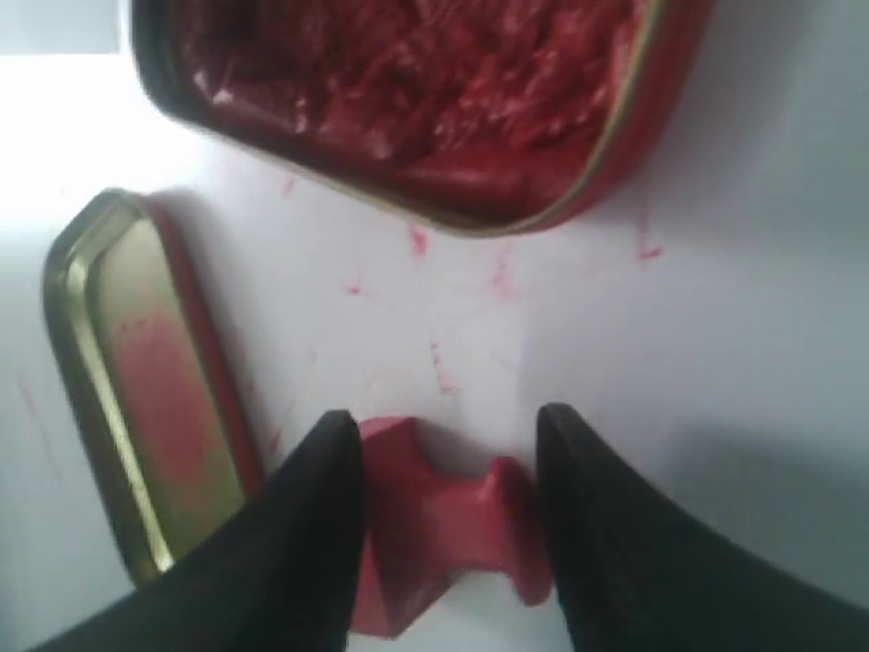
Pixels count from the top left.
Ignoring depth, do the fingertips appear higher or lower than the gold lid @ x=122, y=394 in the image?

lower

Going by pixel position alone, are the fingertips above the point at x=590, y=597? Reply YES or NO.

YES

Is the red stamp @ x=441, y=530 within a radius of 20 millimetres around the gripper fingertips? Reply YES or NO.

YES

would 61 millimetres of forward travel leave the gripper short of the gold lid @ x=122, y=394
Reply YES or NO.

YES

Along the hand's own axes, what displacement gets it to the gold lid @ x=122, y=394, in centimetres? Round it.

11 to the left / 4 down / 11 forward

